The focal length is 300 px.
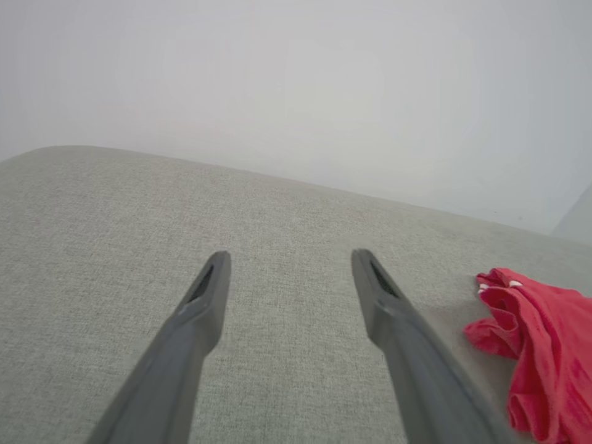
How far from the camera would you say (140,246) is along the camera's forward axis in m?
0.247

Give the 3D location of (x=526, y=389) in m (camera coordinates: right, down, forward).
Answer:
(0.143, 0.104, 0.187)

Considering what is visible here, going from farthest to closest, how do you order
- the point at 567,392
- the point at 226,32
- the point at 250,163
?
the point at 250,163
the point at 226,32
the point at 567,392

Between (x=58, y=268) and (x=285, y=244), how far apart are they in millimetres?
177

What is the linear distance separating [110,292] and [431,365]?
0.697 ft

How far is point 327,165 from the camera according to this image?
593 mm

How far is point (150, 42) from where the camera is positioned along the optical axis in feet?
1.505

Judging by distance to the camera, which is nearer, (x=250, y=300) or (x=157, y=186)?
(x=250, y=300)

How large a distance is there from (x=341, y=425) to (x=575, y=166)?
2.482 feet

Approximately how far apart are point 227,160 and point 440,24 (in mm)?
416

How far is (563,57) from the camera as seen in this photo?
0.495m

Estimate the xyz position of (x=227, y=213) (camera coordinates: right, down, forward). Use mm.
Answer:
(-70, -10, 311)

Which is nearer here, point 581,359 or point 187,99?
point 581,359

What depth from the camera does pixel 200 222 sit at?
290mm

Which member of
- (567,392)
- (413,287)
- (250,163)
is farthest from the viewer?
(250,163)

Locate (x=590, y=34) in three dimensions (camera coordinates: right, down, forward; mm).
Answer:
(490, -311, 474)

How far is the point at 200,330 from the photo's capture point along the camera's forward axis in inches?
3.08

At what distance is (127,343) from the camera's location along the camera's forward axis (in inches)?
7.14

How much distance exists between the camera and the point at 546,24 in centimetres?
46.3

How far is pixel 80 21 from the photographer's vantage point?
0.435 metres

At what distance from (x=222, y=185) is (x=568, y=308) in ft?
1.124

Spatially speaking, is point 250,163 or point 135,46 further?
point 250,163

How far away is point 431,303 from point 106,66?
572 millimetres
